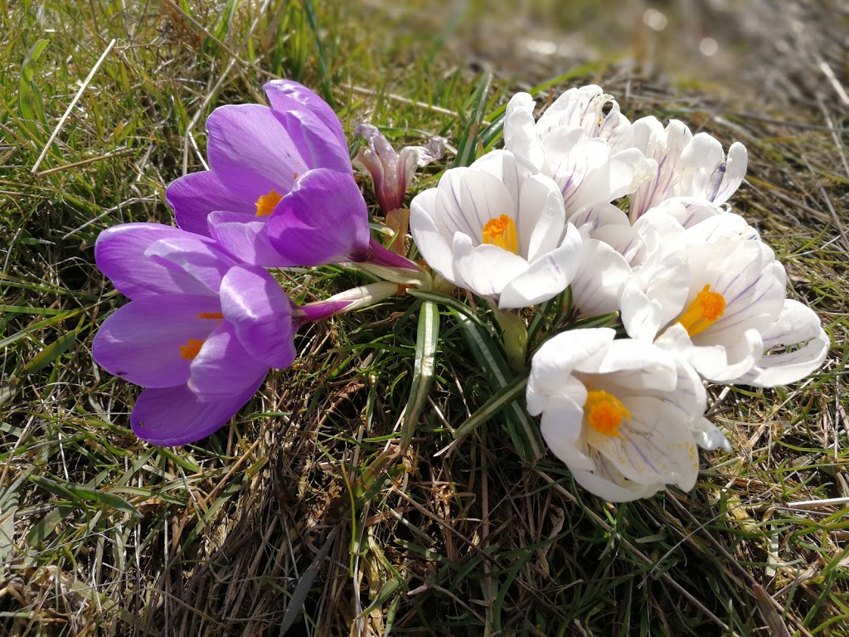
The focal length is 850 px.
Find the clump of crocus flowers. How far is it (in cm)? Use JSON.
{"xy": [480, 244], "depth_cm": 24.1}
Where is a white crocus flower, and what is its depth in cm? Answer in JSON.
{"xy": [727, 308], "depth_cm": 22.7}
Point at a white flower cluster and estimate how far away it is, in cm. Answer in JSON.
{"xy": [631, 269], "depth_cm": 22.8}
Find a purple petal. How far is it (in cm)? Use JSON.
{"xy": [184, 413], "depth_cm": 24.0}
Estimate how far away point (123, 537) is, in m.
0.26
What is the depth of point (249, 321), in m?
0.22
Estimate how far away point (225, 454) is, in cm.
27.5
